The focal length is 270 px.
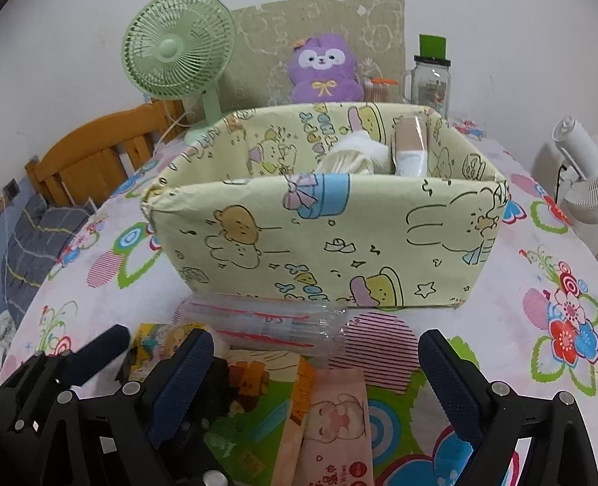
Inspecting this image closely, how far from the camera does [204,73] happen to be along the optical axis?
370 mm

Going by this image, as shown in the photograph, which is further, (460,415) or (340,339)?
(340,339)

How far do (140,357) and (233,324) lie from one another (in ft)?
0.203

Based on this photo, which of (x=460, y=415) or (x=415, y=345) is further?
(x=415, y=345)

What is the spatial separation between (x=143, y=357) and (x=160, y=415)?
80 millimetres

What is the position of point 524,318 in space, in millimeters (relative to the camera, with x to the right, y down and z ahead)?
(164, 53, 138)

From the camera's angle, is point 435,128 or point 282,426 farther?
point 435,128

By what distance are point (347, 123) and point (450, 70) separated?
0.480 metres

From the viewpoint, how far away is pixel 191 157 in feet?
0.568

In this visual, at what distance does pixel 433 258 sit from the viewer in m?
0.128

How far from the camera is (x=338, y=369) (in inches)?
5.62

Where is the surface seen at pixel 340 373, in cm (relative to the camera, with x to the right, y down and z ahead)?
(2.2, 7.3, 13.5)

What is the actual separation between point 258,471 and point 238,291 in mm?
109

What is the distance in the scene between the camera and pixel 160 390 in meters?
0.067

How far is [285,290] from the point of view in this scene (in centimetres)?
16.0

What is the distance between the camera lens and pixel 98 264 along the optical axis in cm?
25.1

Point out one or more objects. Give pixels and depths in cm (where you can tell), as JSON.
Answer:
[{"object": "table", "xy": [578, 377]}, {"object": "wipes pack", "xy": [339, 434], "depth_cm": 10.6}]

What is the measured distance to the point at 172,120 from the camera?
22.91 inches
